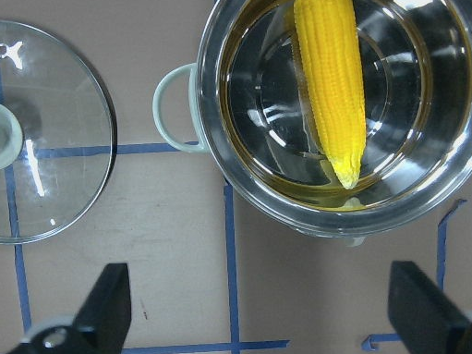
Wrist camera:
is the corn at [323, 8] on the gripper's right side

yes

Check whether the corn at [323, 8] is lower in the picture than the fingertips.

No.

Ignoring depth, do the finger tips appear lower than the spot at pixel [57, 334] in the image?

No.

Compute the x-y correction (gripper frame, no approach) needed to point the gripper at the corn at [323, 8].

To line the gripper up with the corn at [323, 8] in its own frame, it should move 64 mm to the right and 128 mm up.

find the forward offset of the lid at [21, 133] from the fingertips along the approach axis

275 mm forward.

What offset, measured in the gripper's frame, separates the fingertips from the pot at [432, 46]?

162 mm to the right, 98 mm up and 245 mm forward from the fingertips.

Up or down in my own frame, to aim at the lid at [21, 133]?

I'd say up.

